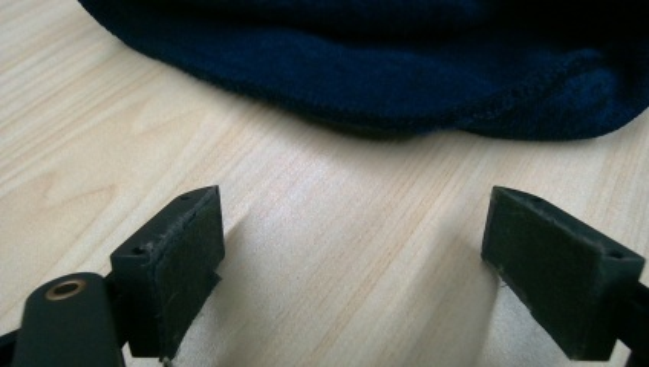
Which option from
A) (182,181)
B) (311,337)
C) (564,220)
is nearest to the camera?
(564,220)

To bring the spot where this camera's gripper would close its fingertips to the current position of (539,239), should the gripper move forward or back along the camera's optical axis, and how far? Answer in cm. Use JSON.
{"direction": "back", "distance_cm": 4.1}

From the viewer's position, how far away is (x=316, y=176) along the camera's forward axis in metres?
0.12

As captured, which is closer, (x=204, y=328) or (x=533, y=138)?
(x=204, y=328)

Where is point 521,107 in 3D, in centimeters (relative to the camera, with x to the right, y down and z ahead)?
(6.4, -2.5, 10.8)

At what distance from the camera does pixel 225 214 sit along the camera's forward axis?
0.11 meters

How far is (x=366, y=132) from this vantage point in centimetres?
12.5

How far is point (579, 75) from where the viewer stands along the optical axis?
11.4 cm

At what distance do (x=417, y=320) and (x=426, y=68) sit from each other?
0.269ft

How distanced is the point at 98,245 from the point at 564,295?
0.13m

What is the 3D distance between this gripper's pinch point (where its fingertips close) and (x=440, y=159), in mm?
37

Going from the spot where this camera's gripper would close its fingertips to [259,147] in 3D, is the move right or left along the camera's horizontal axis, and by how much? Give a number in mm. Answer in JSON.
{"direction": "left", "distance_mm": 34}

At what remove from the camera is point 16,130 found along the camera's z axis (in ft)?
0.41

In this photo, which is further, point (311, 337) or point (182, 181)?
point (182, 181)

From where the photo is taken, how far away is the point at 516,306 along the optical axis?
9.8 centimetres

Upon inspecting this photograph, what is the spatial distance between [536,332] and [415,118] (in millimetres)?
73

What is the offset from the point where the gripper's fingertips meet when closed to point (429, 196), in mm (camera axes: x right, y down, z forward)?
(26, -3, 0)

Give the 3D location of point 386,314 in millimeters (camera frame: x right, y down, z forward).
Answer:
(18, 38, 97)

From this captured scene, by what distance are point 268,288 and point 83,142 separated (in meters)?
0.09

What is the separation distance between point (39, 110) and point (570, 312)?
18.1 centimetres

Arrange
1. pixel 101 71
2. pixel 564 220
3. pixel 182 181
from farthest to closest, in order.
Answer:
1. pixel 101 71
2. pixel 182 181
3. pixel 564 220

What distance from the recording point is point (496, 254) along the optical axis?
8.6 cm

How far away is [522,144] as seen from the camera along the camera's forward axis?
12.3 cm

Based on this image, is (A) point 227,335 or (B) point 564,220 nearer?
(B) point 564,220

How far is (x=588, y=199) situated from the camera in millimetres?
113

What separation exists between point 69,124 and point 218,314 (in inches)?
3.74

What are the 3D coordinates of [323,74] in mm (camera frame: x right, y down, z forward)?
(0, -42, 127)
